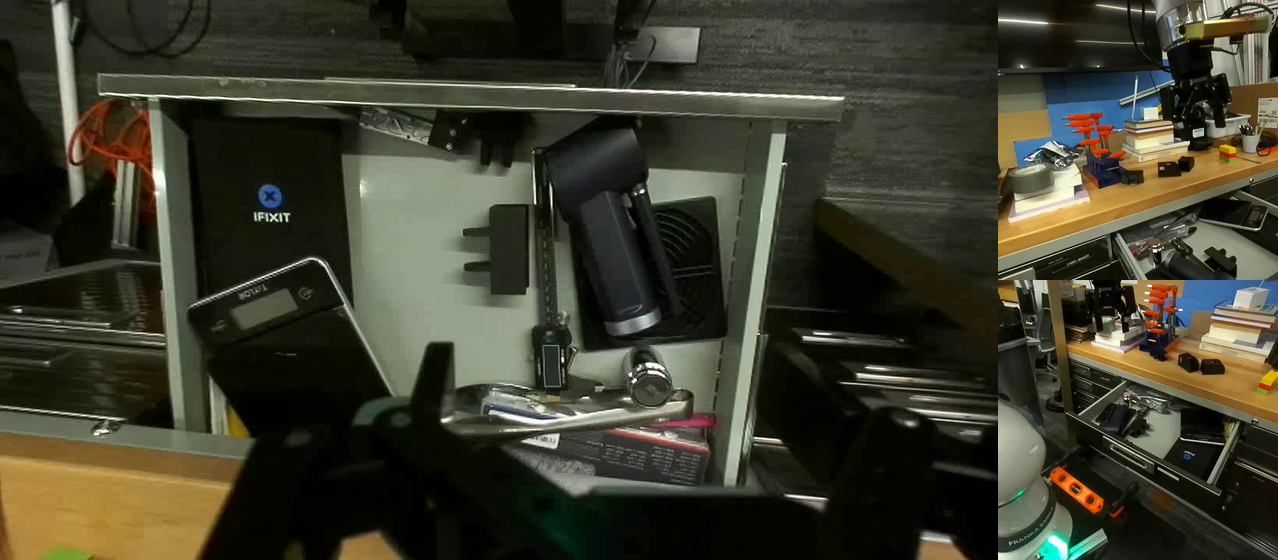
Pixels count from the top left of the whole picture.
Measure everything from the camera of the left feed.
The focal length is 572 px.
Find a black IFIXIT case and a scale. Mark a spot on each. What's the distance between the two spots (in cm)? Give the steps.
Black IFIXIT case: at (270, 156), depth ≈ 50.0 cm
Scale: at (266, 309), depth ≈ 52.2 cm
Difference in the image plane ≈ 13.6 cm
Depth difference = 52.2 − 50.0 = 2.2 cm
Total distance = √(difference in the image plane² + depth difference²) = √(13.6² + 2.2²) = 13.8 cm
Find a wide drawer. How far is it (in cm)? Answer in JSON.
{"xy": [466, 93], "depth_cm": 43.4}
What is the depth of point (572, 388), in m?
0.533
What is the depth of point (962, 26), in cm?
115.6
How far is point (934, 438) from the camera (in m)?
0.112
